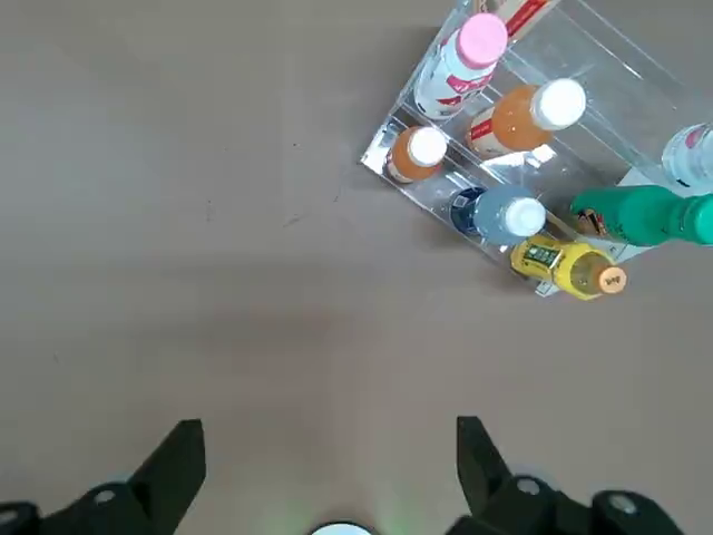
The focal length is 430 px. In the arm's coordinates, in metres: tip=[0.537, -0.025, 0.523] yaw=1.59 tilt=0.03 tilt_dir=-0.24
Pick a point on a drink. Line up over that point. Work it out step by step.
Drink: pixel (524, 119)
Spot straight below the gripper: (356, 256)
Gap right in the image ≈ 0.156 m
Gap up in the image ≈ 0.152 m
Image right, in the arm's axes = (cos(yaw), sin(yaw)) = (cos(1.59), sin(1.59)) = (-0.019, 1.000)
Image up, in the arm's axes = (-sin(yaw), cos(yaw)) = (-1.000, -0.019)
Move = gap right × image right + gap up × image up = 0.156 × (-0.019, 1.000) + 0.152 × (-1.000, -0.019) = (-0.155, 0.153) m
New position = tip + move = (0.537, -0.025) + (-0.155, 0.153) = (0.382, 0.128) m
Length of the move = √((-0.155)² + 0.153²) = 0.218 m
Lined up before the move (within 0.02 m)? 0.218 ≥ 0.02, so no
